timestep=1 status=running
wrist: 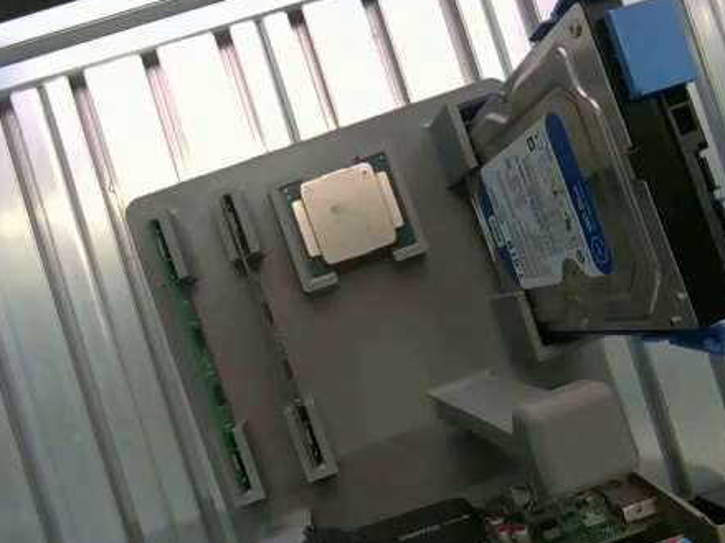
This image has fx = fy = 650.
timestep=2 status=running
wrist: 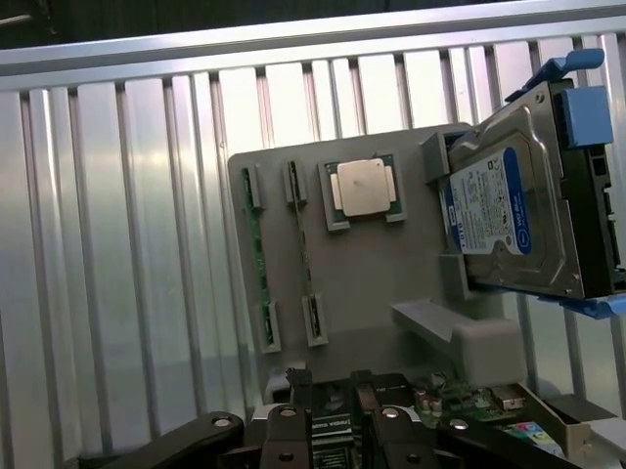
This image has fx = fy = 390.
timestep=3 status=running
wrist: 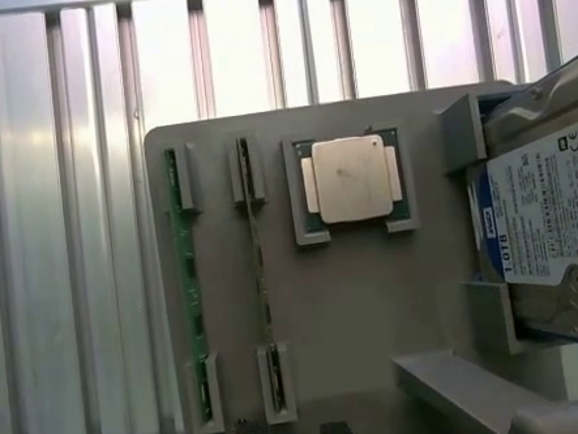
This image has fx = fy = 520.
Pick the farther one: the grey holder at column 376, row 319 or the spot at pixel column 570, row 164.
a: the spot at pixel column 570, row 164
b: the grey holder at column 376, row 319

b: the grey holder at column 376, row 319

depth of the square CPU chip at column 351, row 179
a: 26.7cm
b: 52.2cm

a: 26.7cm

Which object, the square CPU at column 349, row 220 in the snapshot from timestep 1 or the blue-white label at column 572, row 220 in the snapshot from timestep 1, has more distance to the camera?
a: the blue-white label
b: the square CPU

b: the square CPU

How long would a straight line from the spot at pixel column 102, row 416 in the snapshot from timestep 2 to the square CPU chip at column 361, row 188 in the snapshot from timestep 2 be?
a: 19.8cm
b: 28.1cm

b: 28.1cm

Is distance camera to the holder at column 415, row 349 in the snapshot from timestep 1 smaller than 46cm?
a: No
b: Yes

b: Yes

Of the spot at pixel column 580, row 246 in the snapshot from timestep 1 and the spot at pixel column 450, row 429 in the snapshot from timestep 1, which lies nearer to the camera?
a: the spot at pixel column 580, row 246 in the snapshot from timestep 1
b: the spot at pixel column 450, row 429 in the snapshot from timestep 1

a: the spot at pixel column 580, row 246 in the snapshot from timestep 1

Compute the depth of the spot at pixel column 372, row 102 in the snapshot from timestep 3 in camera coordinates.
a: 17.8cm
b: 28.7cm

b: 28.7cm

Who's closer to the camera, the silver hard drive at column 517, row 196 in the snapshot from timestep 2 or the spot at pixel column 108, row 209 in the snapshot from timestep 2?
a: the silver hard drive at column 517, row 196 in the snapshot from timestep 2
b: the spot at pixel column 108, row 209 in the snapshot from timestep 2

a: the silver hard drive at column 517, row 196 in the snapshot from timestep 2

